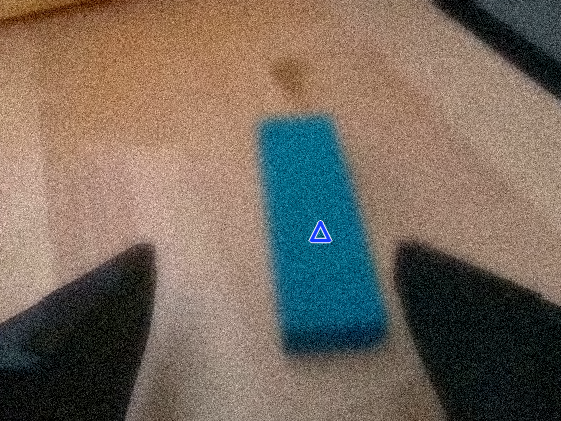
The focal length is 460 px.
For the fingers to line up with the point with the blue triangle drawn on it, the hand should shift 0.012 m right.
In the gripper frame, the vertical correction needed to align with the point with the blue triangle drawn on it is 0.007 m up.
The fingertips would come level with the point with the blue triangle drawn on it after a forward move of 0.009 m.
